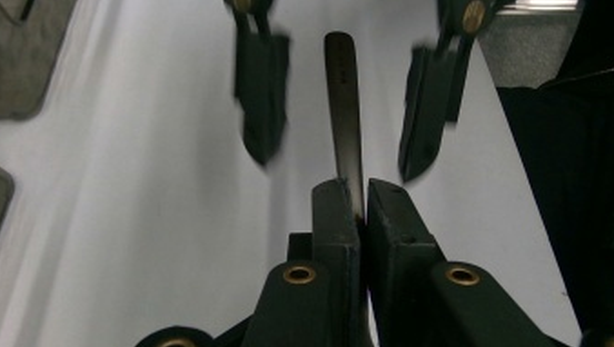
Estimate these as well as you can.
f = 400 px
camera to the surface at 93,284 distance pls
Around 0.177 m

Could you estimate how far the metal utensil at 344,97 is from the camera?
Around 0.118 m

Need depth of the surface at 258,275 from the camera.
Around 0.178 m

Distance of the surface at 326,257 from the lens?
Around 0.075 m

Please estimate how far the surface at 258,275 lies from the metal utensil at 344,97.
Around 0.097 m

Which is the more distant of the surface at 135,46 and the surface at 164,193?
The surface at 135,46

